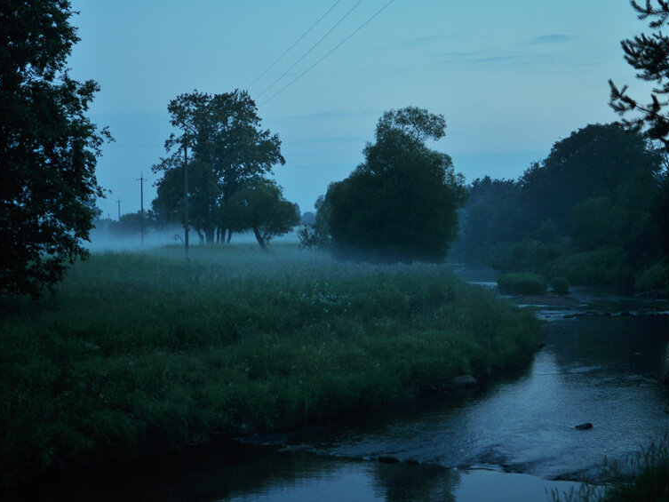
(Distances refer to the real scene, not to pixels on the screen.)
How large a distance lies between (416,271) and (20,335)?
1012 inches

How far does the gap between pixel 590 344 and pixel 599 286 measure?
4449cm

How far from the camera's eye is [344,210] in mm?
59411

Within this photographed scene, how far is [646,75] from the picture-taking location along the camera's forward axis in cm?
1273

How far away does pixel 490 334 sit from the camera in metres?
34.0

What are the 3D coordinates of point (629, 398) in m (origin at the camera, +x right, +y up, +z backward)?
(10.88, -5.44, -24.01)

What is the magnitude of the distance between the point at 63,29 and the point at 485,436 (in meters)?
21.3

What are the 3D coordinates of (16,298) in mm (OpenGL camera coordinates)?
(-12603, -1865, -25674)

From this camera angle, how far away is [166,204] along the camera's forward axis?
63.8 meters

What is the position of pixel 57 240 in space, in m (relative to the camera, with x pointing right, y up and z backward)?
(-10.16, 0.39, -23.75)

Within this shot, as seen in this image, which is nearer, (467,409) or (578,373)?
(467,409)

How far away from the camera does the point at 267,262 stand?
150 feet

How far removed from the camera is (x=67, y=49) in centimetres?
2514

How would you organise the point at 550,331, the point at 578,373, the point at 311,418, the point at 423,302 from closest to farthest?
the point at 311,418
the point at 578,373
the point at 423,302
the point at 550,331

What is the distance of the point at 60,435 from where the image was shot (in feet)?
57.9

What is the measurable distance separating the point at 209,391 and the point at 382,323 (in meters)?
11.4

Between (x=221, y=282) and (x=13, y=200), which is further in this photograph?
(x=221, y=282)

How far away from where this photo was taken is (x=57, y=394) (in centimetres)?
1898

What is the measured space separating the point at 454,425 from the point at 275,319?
962 centimetres

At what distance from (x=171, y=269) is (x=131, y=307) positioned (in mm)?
12324

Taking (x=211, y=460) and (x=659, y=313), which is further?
(x=659, y=313)

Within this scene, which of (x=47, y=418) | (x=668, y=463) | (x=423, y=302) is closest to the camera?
(x=668, y=463)

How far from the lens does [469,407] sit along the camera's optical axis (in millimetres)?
23821
